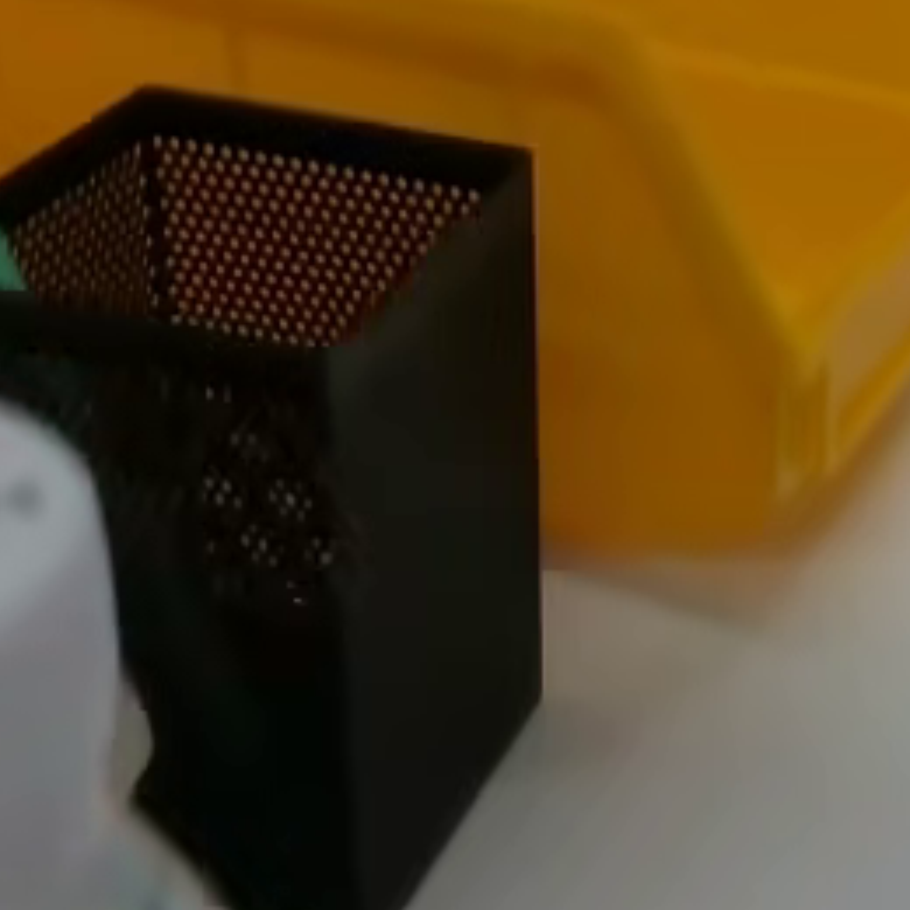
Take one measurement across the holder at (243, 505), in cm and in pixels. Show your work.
Real size ~ 13.0 cm
Edge pixels: (114, 105), (502, 762)
Size in pixels = sqrt((502 - 114)**2 + (762 - 105)**2) = 763 px
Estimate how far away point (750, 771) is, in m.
0.377
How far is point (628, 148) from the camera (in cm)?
37.7
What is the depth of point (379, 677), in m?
0.317
